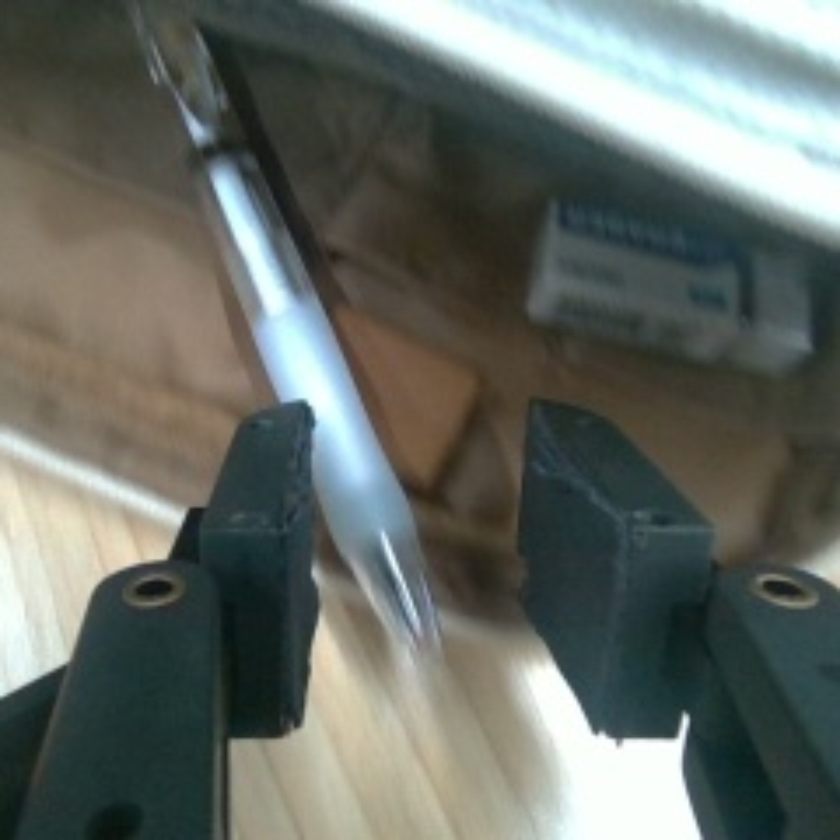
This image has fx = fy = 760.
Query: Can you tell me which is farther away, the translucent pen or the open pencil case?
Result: the open pencil case
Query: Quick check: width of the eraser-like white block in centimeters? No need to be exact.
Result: 2 cm
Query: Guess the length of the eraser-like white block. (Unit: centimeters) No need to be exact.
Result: 5 cm
